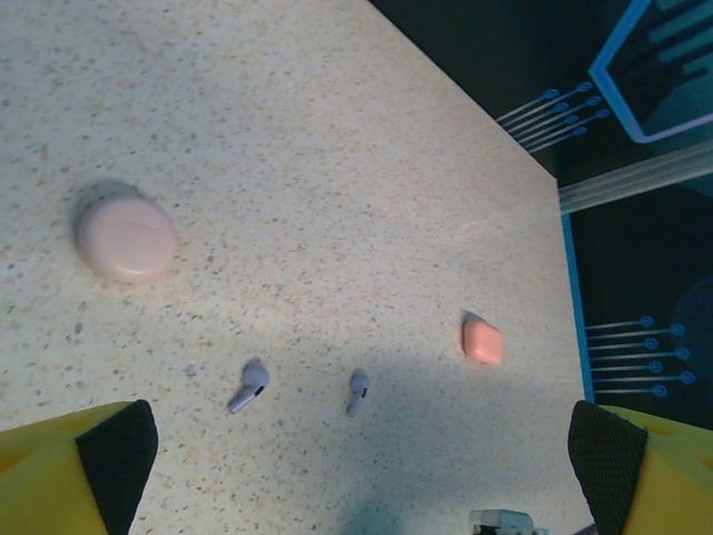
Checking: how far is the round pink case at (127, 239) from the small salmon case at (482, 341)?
roughly 35.6 centimetres
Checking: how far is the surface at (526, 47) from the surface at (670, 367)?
roughly 52.8 centimetres
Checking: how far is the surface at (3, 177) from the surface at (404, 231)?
roughly 31.7 centimetres
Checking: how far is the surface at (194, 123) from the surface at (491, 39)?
roughly 40.7 centimetres
